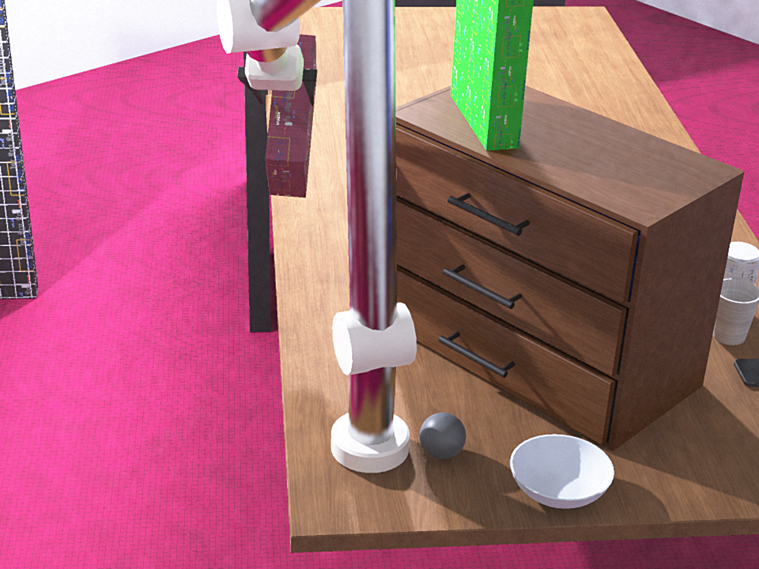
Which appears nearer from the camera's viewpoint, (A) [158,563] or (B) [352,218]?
(B) [352,218]

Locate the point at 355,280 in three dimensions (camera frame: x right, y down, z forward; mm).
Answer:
(-32, -6, 1810)

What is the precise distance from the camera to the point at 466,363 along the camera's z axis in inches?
83.93

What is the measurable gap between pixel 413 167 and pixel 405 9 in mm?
1549

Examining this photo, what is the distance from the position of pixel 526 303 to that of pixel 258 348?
1.41 m

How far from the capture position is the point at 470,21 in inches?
78.24

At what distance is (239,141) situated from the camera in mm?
4258

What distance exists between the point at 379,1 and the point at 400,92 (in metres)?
1.42

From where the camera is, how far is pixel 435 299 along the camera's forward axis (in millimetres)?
2129

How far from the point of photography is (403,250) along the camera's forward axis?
2.14 m

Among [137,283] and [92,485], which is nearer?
[92,485]

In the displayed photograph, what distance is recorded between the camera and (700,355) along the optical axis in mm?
2081

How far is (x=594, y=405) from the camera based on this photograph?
1964 millimetres

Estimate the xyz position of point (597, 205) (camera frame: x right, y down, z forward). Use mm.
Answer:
(294, -106, 1841)

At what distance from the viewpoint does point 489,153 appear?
1962mm

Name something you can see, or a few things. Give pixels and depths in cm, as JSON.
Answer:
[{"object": "box", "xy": [291, 133], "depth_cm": 207.8}, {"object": "ball", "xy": [443, 435], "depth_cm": 192.0}]

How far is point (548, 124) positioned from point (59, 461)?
1.41 m

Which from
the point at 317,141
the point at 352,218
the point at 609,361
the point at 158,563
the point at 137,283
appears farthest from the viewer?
the point at 137,283
